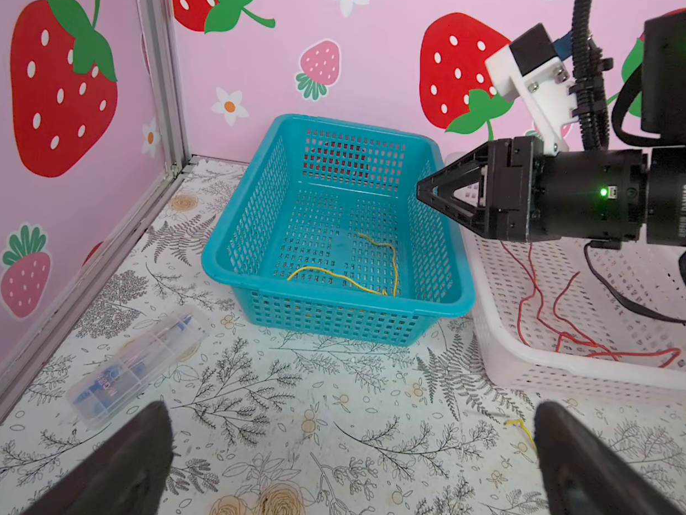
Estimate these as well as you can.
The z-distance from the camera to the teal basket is 64.3 centimetres.
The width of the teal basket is 26.0 centimetres.
